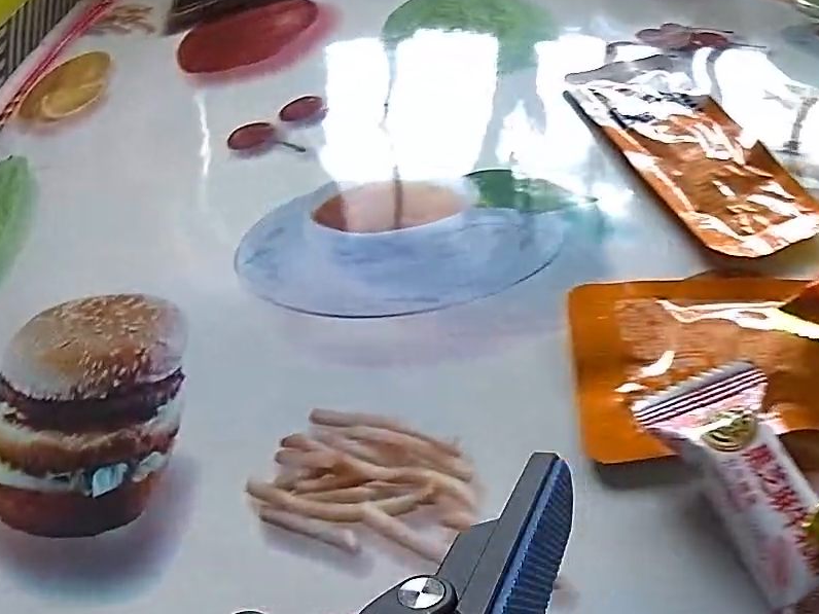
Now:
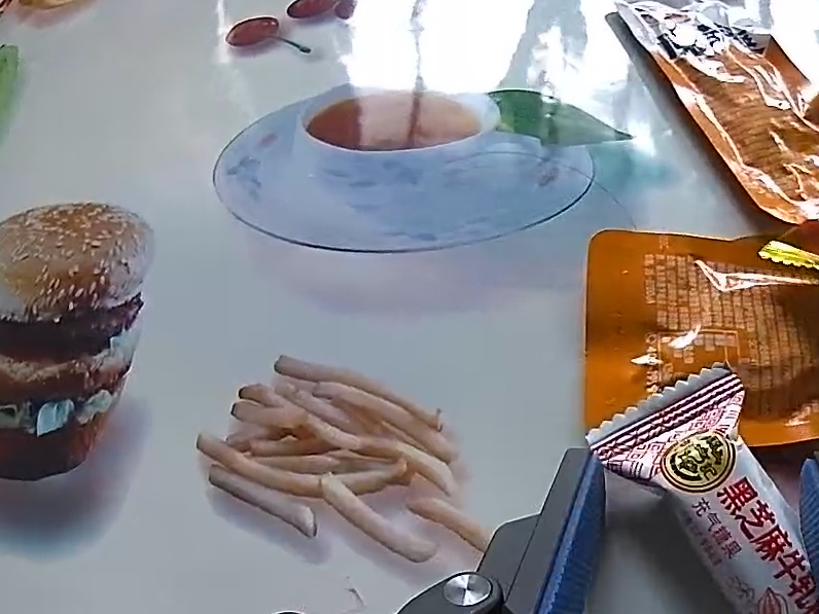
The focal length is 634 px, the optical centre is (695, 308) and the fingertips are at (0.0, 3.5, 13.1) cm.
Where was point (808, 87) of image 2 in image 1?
[745, 136]
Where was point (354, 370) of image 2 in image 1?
[379, 414]
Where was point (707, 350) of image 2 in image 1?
[680, 372]
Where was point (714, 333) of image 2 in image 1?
[684, 358]
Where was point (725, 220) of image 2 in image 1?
[682, 262]
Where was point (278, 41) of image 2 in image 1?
[275, 143]
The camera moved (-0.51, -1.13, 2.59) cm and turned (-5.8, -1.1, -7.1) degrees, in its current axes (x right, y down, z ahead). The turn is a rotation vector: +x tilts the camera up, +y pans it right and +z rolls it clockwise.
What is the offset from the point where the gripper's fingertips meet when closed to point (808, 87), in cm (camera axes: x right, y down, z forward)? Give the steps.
In image 1: (745, 136)
Lens distortion: too large to triangulate
Depth by eye ≈ 20.7 cm
Right of the camera ≈ 3.9 cm
Down from the camera ≈ -7.6 cm
Offset = (right, down, depth) - fingertips = (3.9, -7.6, 20.7) - (0.0, 3.5, 13.1) = (3.9, -11.1, 7.6) cm
Between the fingers? no
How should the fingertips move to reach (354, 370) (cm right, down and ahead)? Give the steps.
In image 1: (379, 414)
Lens distortion: noticeable, but triangulation still works here
With the camera's turn undone = (379, 414) rotated by (5.8, 1.1, 7.1) degrees = (390, 310)
Parallax in y = 310 - 370 = -60 px
Pixels from centre = 310 - 308 = 2 px
Depth = (focal length × move down - pixels from centre × move ahead) / parallax = (634 × (-1.13) - 2 × 2.59) / (-60) = (-716.42 - 5.18) / (-60) = -721.6 / (-60) = 12.0 cm
Right of the camera ≈ -7.2 cm
Down from the camera ≈ 1.3 cm
Offset = (right, down, depth) - fingertips = (-7.2, 1.3, 12.0) - (0.0, 3.5, 13.1) = (-7.2, -2.2, -1.1) cm
Between the fingers? no
